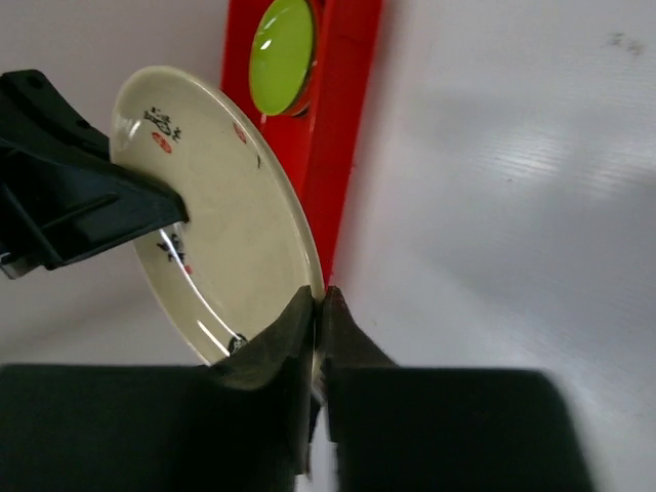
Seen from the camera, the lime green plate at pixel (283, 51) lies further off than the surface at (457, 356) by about 134 millimeters.
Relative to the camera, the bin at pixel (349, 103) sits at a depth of 454 millimeters.
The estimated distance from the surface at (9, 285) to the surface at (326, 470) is 779 millimeters.
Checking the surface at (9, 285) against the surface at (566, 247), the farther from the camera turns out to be the surface at (9, 285).
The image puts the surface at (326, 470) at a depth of 59 millimeters.
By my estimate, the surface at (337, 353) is 84 millimeters from the camera.
